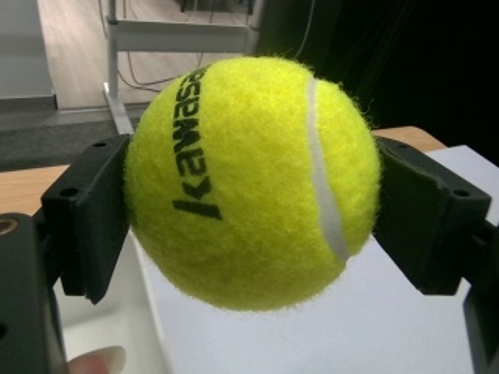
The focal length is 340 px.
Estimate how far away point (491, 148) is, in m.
1.150
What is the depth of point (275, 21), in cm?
201.1
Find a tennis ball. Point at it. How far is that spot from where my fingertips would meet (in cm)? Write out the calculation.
Where the fingertips would meet: pixel (255, 206), depth ≈ 11.2 cm
Tennis ball: pixel (253, 169), depth ≈ 7.3 cm
Forward = object depth - fingertip depth = 7.3 - 11.2 = -3.9 cm
Right of the fingertips ≈ -0.4 cm
Down from the fingertips ≈ -1.0 cm
Straight-line distance = sqrt(forward^2 + right^2 + down^2) = sqrt((-3.9)^2 + (-0.4)^2 + (-1.0)^2) = 4.0 cm
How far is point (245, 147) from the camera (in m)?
0.073
